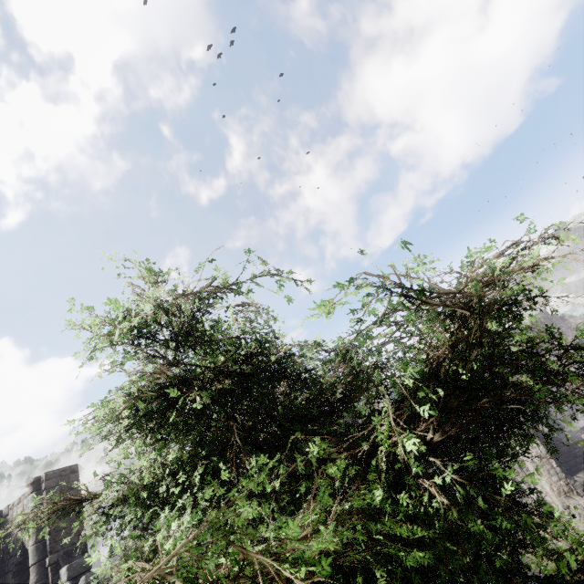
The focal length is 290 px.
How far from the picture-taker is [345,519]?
215 centimetres

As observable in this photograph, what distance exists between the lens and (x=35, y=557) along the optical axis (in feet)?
36.7

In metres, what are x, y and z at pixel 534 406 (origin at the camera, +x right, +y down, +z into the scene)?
(2.92, 1.38, 3.51)

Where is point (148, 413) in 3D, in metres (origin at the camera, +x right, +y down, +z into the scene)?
(-1.84, 1.56, 3.74)

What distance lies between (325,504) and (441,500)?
102cm

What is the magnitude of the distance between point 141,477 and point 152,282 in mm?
3990

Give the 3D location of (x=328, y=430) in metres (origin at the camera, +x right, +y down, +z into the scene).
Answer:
(0.41, 1.54, 3.25)

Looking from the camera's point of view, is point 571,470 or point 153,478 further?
point 571,470

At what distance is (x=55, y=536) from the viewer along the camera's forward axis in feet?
38.1

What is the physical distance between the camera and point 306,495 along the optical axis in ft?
14.8

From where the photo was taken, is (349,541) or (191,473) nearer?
(349,541)

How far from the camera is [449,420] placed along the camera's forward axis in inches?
120

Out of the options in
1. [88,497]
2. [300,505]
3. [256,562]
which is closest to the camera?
[256,562]

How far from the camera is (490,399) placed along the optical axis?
278cm

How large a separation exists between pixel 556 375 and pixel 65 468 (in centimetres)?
1791

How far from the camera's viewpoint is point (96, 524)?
418 cm

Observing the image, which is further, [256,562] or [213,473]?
[213,473]

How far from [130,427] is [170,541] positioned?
2771mm

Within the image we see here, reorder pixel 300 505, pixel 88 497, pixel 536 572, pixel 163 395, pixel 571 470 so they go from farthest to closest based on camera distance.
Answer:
pixel 571 470, pixel 536 572, pixel 88 497, pixel 300 505, pixel 163 395

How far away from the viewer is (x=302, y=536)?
7.18 ft

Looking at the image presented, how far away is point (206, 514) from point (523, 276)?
542 cm

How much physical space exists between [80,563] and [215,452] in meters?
12.3

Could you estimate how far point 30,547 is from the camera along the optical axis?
12375 millimetres
